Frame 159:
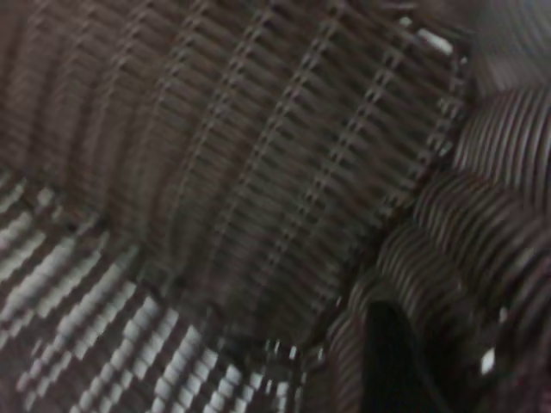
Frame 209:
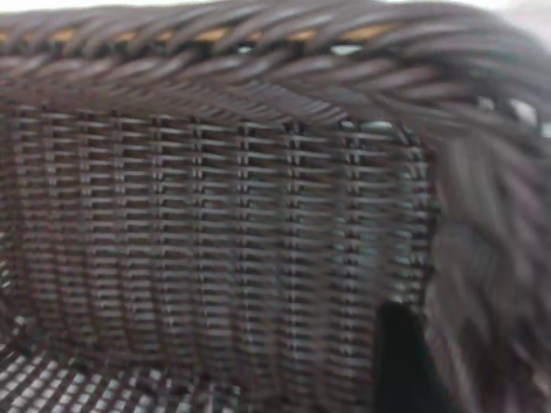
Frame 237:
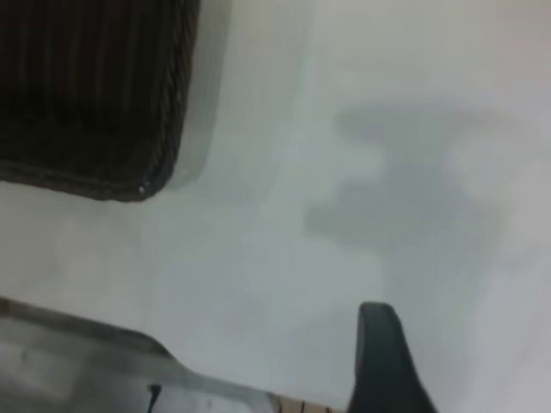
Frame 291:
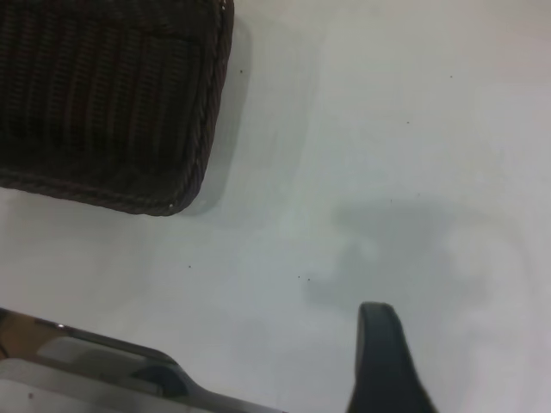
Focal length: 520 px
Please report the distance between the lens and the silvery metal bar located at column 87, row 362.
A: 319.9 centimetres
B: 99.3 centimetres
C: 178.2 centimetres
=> B: 99.3 centimetres
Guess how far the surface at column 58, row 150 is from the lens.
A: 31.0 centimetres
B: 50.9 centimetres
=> B: 50.9 centimetres
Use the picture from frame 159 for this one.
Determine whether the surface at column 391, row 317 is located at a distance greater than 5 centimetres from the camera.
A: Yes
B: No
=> A: Yes
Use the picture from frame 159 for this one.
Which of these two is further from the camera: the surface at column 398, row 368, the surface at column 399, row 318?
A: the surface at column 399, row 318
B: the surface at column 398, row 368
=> A: the surface at column 399, row 318
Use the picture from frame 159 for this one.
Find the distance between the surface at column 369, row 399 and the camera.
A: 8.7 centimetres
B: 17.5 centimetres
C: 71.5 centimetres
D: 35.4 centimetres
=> A: 8.7 centimetres
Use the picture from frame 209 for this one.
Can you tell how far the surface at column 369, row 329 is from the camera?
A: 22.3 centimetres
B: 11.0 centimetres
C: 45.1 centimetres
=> A: 22.3 centimetres
